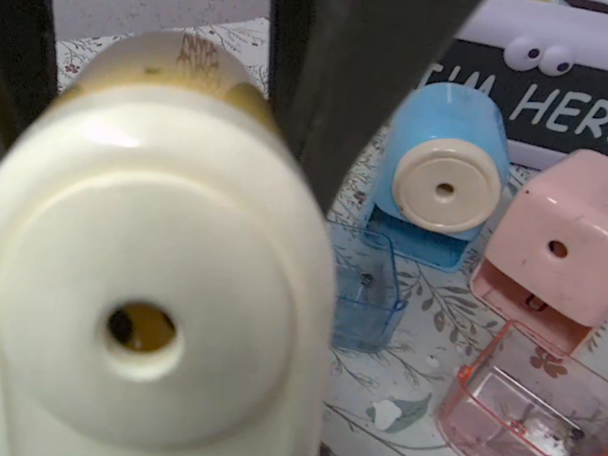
the yellow pencil sharpener at (143, 302) observed depth	6.3 centimeters.
point (480, 397) depth value	30.2 centimeters.
point (69, 263) camera distance	5.9 centimeters.
lens-to-point (48, 444) distance	7.2 centimeters.
